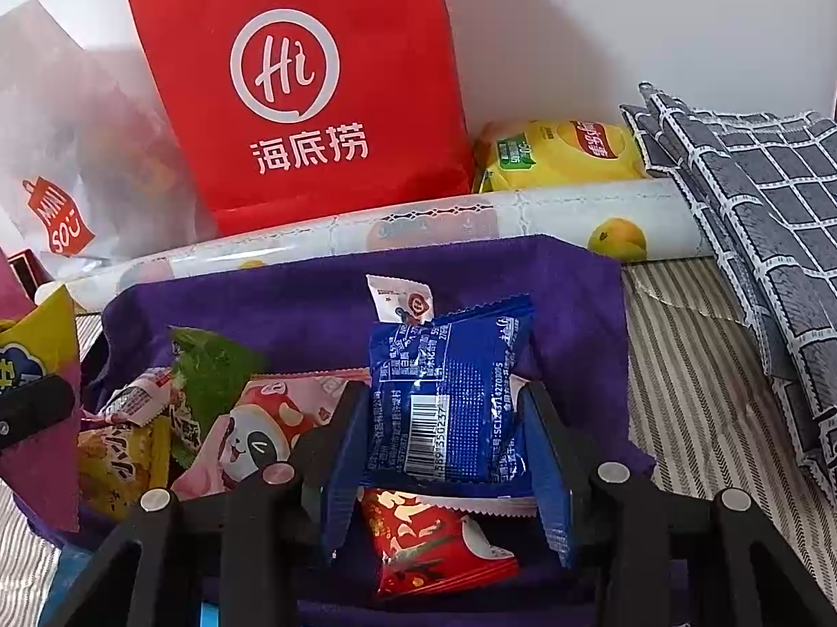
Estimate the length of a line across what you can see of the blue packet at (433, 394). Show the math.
True size: about 3.8 cm
Edge pixels: (371, 394), (511, 395)
Apparent size = sqrt((511 - 371)^2 + (395 - 394)^2) = 140 px
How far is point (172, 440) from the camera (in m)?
0.19
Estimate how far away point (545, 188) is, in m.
0.28
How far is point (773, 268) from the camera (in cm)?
16.8
